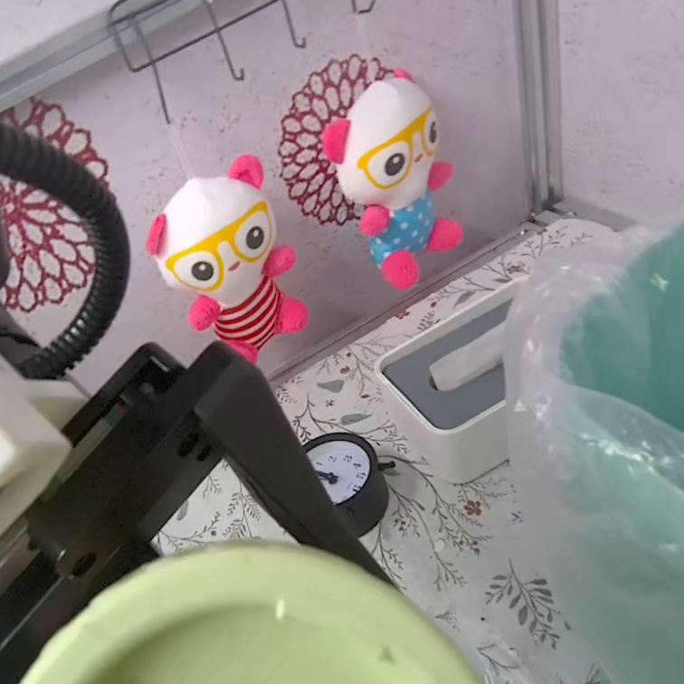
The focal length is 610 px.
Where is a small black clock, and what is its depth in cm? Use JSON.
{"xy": [347, 466], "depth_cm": 53.1}
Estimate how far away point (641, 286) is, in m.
0.233
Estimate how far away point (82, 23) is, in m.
0.535
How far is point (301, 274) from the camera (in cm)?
72.9
